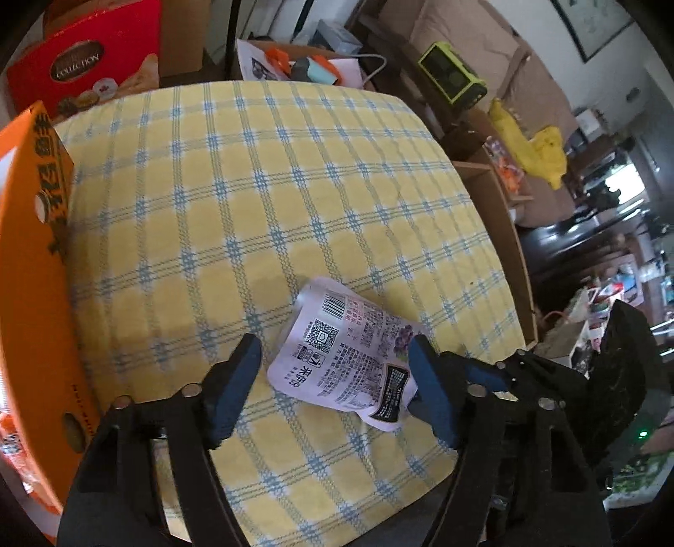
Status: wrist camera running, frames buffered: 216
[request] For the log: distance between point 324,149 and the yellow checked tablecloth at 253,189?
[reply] 3.0 in
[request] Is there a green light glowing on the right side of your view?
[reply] Yes, a small green light is glowing on the right.
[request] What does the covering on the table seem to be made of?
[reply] Woven fabric
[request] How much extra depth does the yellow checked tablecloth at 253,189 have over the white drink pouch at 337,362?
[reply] 1.5 in
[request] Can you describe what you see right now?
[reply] I see my black gripper fingers around a pale printed packet on a checked tablecloth, with boxes around the table and a cluttered room with a sofa beyond it.
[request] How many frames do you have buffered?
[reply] I have 216 frames buffered.
